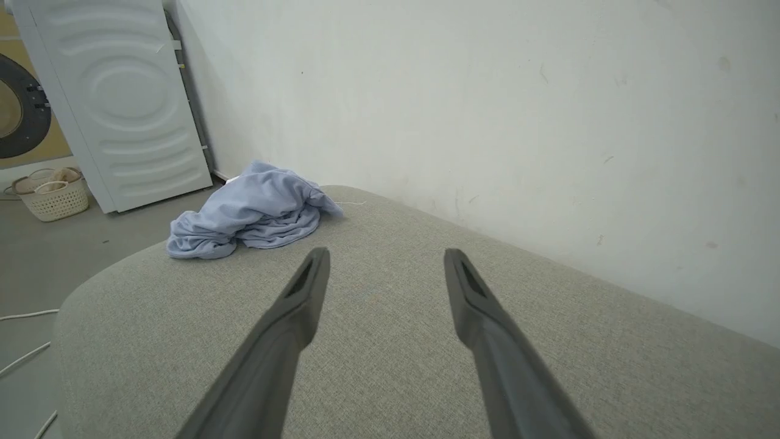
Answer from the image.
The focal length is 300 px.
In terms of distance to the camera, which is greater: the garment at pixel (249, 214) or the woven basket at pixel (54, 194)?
I think the woven basket.

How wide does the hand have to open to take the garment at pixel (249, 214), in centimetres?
I'd estimate 11.2 cm.

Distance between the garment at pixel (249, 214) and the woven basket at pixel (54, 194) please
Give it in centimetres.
Straight line: 152.0 cm.

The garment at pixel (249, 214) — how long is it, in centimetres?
Best guess, 21.6 cm.

